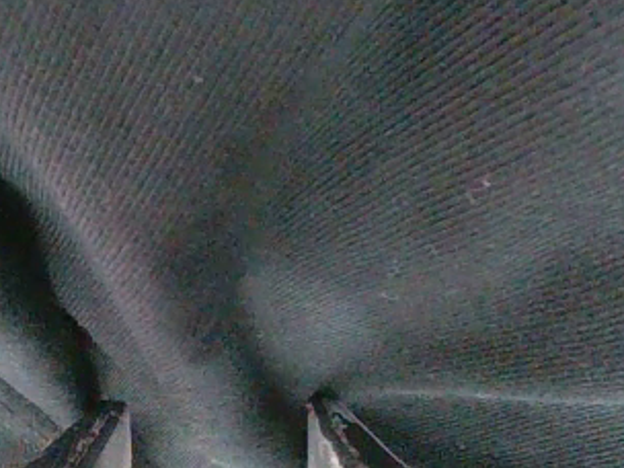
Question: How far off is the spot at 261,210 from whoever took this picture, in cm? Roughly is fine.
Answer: 10 cm

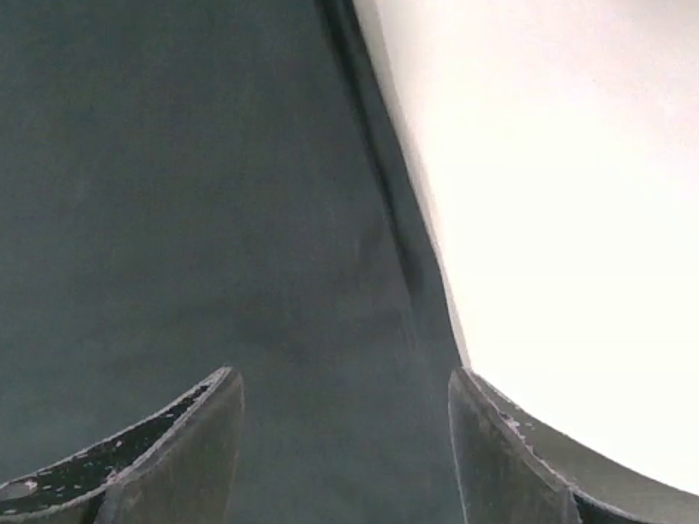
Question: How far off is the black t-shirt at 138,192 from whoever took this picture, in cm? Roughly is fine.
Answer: 22 cm

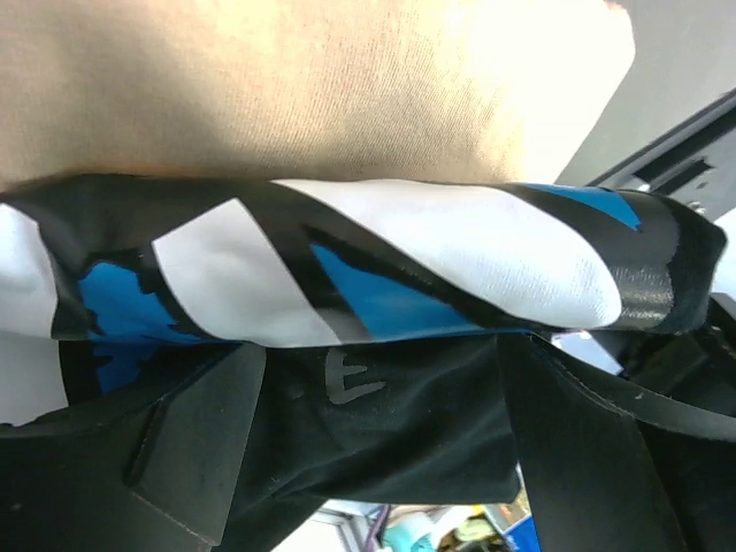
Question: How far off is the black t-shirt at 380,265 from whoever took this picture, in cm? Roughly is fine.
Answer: 8 cm

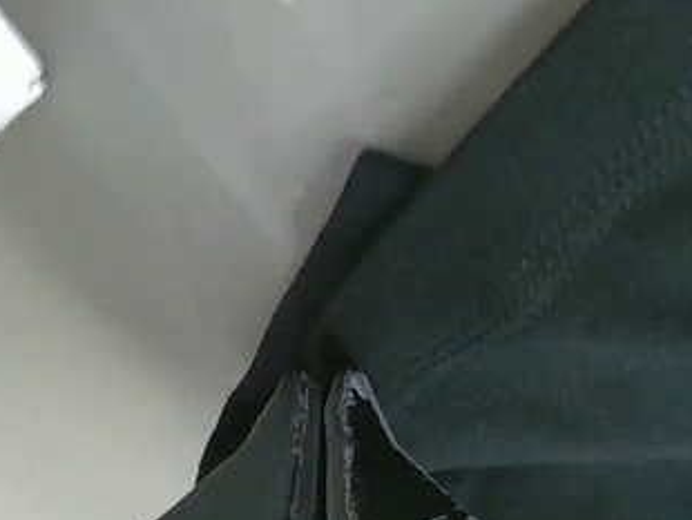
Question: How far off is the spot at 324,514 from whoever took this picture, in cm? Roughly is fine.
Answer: 9 cm

